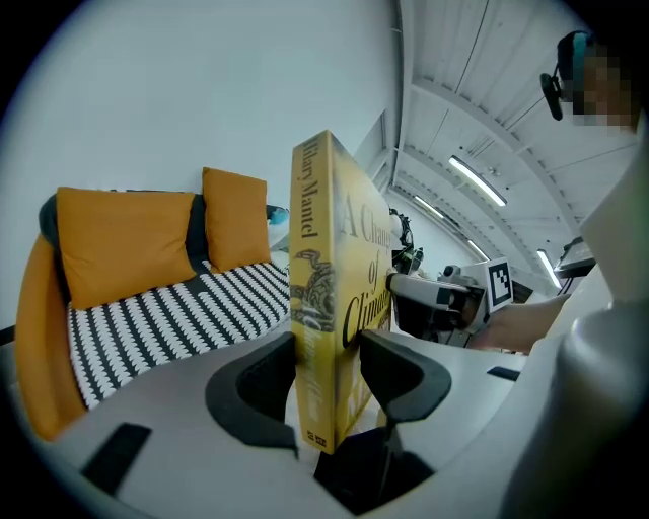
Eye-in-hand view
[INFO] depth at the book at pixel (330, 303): 9 cm
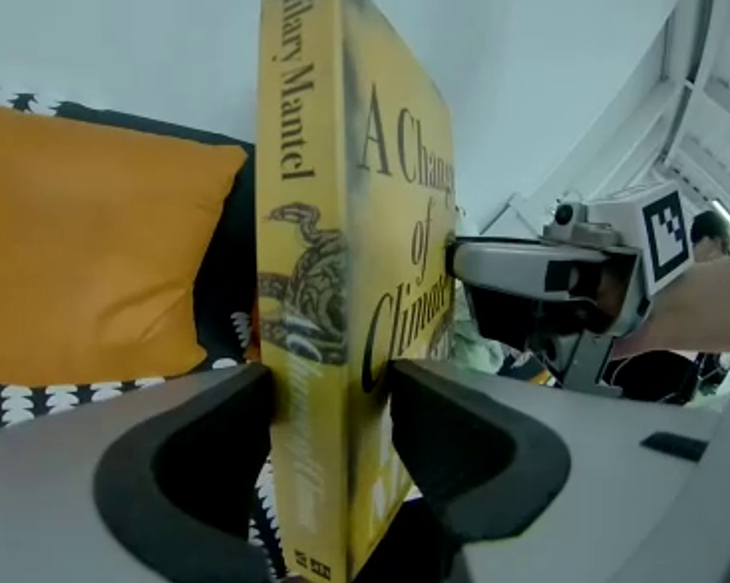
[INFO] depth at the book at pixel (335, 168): 8 cm
